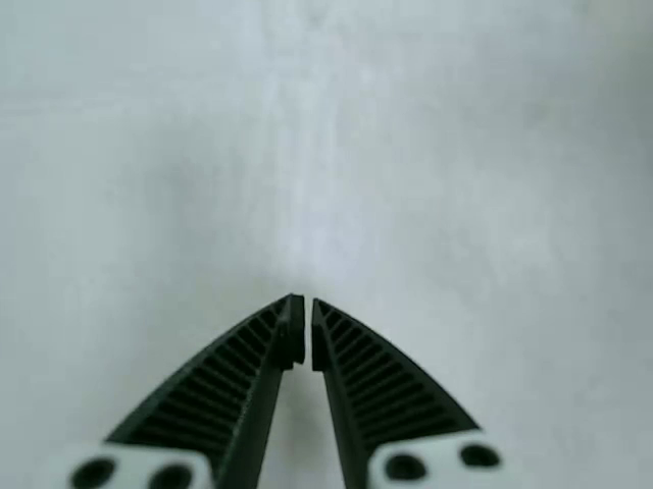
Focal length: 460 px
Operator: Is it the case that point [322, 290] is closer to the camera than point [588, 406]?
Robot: no
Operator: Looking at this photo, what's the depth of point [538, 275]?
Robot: approx. 13.3 cm
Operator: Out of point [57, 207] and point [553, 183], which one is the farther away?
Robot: point [57, 207]
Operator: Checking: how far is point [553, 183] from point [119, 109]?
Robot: approx. 17.1 cm
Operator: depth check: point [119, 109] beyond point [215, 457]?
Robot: yes
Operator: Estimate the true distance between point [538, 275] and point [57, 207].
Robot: approx. 18.9 cm
